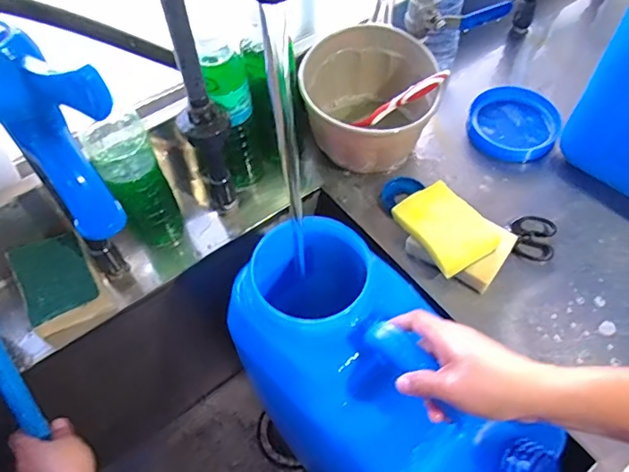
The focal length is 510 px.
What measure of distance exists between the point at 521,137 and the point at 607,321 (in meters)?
0.275

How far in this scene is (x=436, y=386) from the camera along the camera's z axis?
0.375 metres

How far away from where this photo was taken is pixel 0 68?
0.188m

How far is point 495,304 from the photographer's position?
55.8 centimetres

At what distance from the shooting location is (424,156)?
689mm

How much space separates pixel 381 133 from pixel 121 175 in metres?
0.285

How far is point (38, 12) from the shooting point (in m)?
0.564

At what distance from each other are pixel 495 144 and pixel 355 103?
19.9 centimetres

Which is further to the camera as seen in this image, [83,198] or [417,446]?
[417,446]

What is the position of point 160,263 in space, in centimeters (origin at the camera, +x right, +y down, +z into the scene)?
(-19.5, 3.6, 65.9)

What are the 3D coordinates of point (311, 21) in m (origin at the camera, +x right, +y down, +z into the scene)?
(-0.004, -0.312, 0.752)

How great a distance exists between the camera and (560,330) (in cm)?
54.1

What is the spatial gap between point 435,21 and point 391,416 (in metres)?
0.457

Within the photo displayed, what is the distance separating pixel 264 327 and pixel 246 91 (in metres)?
0.263

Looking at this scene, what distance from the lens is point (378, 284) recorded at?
1.570 feet

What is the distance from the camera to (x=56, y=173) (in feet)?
0.707

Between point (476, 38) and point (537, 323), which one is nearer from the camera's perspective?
point (537, 323)

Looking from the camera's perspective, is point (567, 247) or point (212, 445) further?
point (212, 445)

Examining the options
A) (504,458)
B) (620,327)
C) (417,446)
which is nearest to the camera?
(504,458)

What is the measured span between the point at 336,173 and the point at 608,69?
331 mm

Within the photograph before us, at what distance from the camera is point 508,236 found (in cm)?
55.9

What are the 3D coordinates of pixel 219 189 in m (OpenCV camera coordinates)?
(-0.112, -0.055, 0.610)

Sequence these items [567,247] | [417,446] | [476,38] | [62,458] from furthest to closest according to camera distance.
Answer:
1. [476,38]
2. [567,247]
3. [62,458]
4. [417,446]
